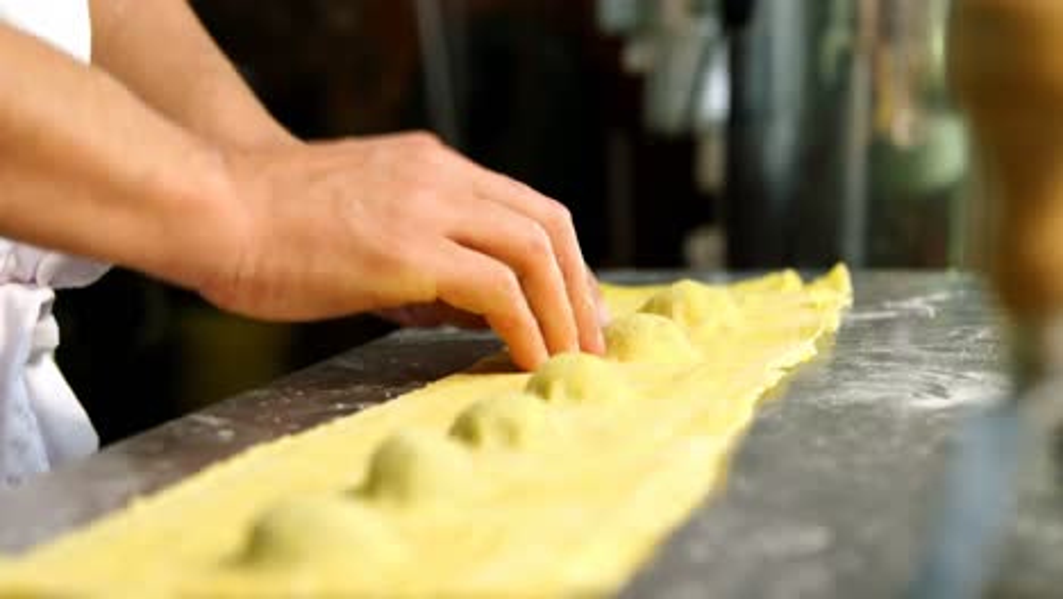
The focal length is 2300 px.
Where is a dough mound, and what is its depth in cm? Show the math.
Pixel: (321, 534)
Edges: (248, 536), (394, 534)
Size in pixels = √((394 − 248)² + (536 − 534)²) = 146 px
Actual size ≈ 4.0 cm
Depth = focal length × actual size / size in pixels = 2300 × 4.0 / 146 = 63.0 cm
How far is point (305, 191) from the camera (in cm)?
89.3
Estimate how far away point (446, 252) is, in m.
0.904
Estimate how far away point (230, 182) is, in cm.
86.3
